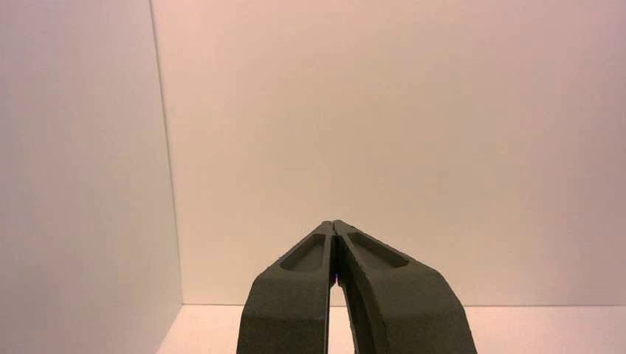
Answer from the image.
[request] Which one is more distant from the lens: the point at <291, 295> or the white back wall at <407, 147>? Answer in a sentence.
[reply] That would be the white back wall at <407, 147>.
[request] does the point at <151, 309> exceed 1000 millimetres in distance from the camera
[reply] No
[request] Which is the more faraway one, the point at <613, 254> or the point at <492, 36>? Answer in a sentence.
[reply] It would be the point at <613, 254>.
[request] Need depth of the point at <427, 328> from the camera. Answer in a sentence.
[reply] It's 69 millimetres away.
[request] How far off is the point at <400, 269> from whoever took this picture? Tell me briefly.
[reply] Maybe 89 millimetres.
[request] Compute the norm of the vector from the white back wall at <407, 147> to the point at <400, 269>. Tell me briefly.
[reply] Roughly 492 millimetres.
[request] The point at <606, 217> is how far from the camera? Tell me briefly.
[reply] Somewhere near 595 millimetres.
